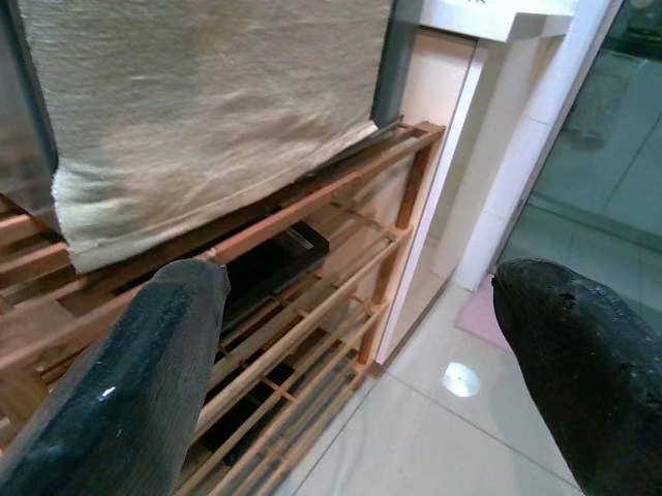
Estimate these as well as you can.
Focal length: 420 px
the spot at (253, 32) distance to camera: 26.5 cm
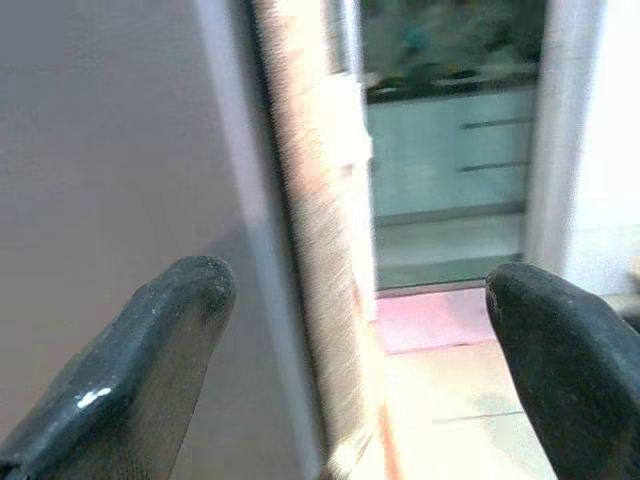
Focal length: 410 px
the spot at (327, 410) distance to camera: 26.0 cm
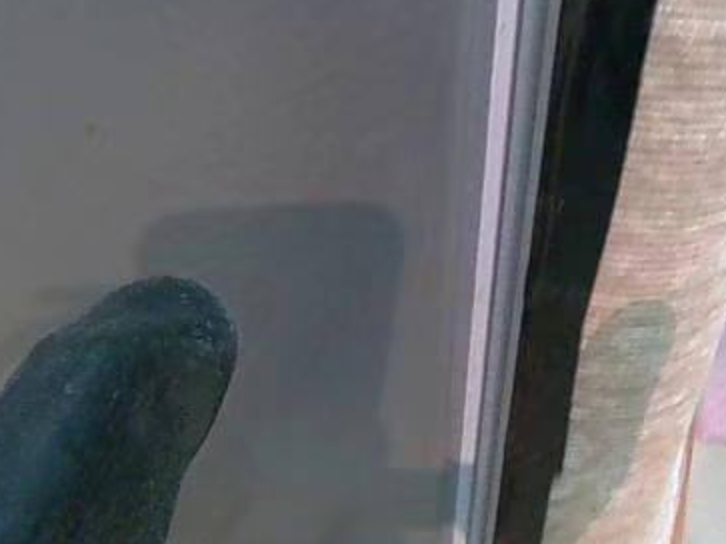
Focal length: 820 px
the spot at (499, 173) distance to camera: 12.2 cm
